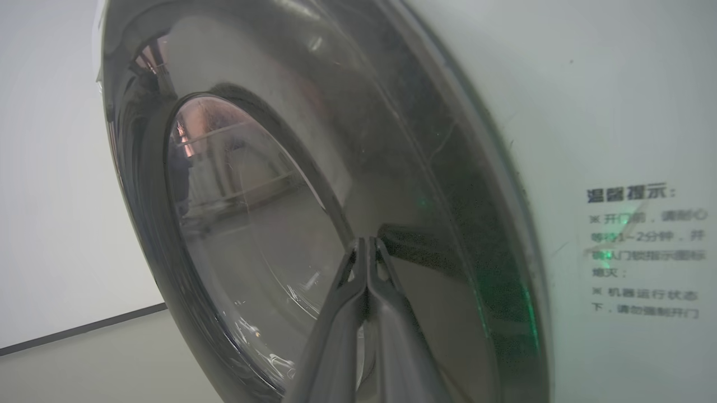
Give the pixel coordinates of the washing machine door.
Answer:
[425, 196]

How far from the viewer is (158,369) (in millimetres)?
877

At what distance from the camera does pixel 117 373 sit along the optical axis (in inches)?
33.11

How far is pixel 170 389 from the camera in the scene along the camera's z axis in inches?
30.64

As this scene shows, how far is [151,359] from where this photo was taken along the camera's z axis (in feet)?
2.842

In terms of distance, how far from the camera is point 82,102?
970mm
